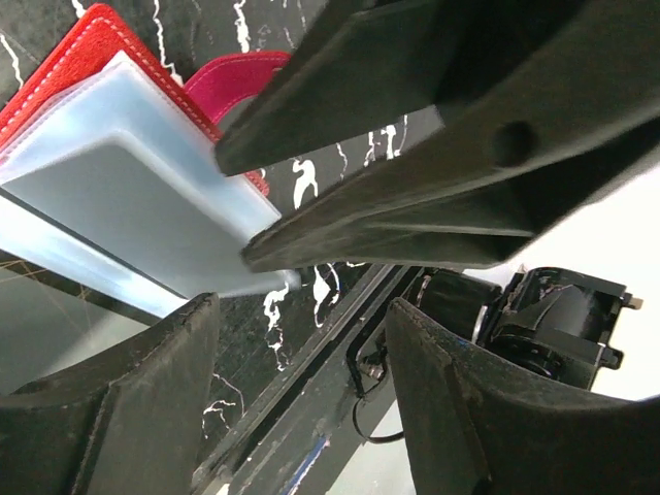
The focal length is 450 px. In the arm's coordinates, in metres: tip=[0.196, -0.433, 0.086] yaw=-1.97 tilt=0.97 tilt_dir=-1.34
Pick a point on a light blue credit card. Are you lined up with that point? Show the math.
Light blue credit card: pixel (137, 211)
Going straight down, the gripper lands at: (216, 270)
Gap right in the picture ≈ -0.030 m
Gap up in the picture ≈ 0.031 m
Picture right, in the arm's axes = (cos(yaw), sin(yaw)) = (cos(-1.97), sin(-1.97)) = (-0.389, -0.921)
Picture up, in the arm's axes = (-sin(yaw), cos(yaw)) = (0.921, -0.389)
Move = gap right * picture right + gap up * picture up = -0.030 * (-0.389, -0.921) + 0.031 * (0.921, -0.389) = (0.040, 0.016) m
New position = tip + move = (0.196, -0.433) + (0.040, 0.016) = (0.236, -0.417) m
Distance to move = sqrt(0.040^2 + 0.016^2) = 0.043 m
Lined up (within 0.02 m)? 0.043 >= 0.02, so no
